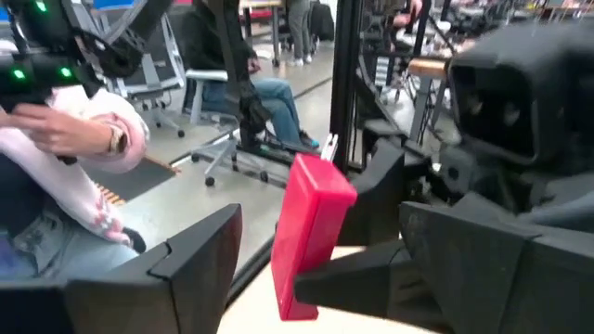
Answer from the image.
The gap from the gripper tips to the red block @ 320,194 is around 0.9 centimeters.
